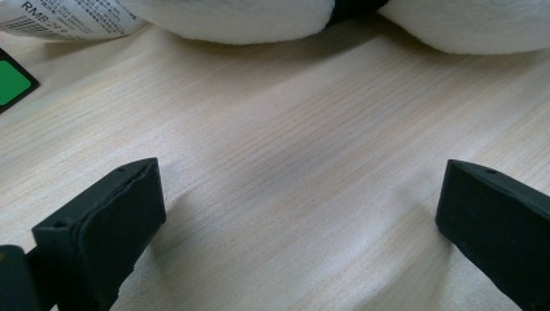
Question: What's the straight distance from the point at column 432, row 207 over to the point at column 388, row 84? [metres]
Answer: 0.055 m

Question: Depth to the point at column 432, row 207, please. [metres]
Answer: 0.099 m

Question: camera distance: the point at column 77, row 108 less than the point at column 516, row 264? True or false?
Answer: False

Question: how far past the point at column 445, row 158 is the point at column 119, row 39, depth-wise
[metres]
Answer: 0.028 m

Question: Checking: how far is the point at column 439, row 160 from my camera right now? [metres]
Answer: 0.107 m

